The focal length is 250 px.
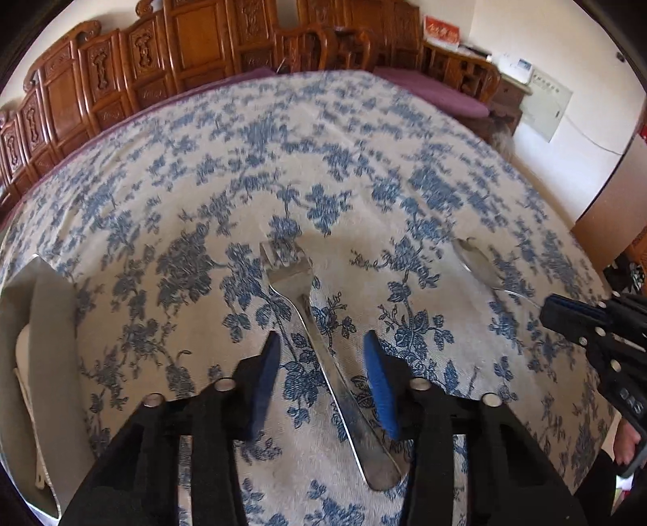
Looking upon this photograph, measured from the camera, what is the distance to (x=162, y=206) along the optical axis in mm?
193

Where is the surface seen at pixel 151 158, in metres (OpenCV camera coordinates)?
(-0.225, -0.154, 0.242)

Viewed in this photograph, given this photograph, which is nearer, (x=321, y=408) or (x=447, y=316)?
(x=321, y=408)

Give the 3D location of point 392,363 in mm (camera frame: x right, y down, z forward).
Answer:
(26, 34, 89)

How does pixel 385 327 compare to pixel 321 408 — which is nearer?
pixel 321 408

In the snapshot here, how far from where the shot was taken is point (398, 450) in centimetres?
10.7

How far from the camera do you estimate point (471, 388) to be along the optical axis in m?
0.123

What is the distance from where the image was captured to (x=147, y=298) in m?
0.146

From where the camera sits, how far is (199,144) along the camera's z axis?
0.250 m

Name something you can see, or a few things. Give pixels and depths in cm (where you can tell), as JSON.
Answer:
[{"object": "blue-flowered cloth", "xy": [323, 170], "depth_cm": 21.9}, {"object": "fork", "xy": [328, 365], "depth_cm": 13.1}, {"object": "grey tray", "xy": [44, 324]}]

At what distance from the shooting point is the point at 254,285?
0.155 m

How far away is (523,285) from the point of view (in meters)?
0.163

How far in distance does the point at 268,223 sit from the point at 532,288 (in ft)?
0.762

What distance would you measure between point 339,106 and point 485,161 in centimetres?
22.6

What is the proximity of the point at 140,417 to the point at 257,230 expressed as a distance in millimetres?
150

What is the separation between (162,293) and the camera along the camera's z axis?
149mm

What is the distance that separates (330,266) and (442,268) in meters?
0.083

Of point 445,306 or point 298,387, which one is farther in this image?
point 445,306
